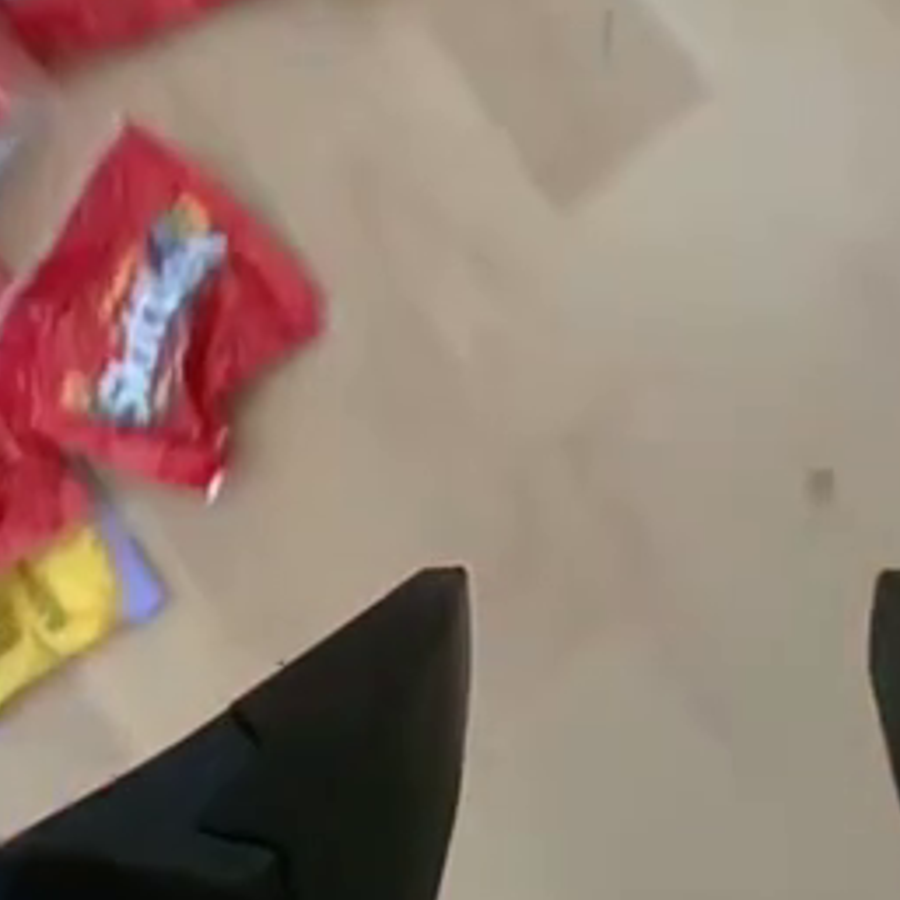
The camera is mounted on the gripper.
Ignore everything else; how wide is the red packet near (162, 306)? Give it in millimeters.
roughly 59 mm
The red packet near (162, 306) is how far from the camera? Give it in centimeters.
Roughly 28.3 cm.
